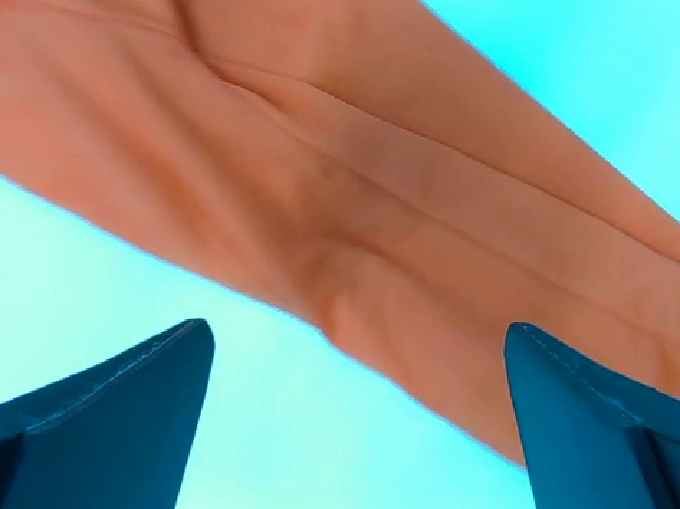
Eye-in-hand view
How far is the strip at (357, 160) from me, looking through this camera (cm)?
Around 26.4 centimeters
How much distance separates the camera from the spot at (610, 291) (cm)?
Around 26.9 centimeters
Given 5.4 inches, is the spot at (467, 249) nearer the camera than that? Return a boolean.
False
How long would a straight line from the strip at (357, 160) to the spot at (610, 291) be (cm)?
Around 14.1 centimeters
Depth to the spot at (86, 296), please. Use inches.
Around 11.7 inches
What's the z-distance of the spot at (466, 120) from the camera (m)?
Around 0.257 meters
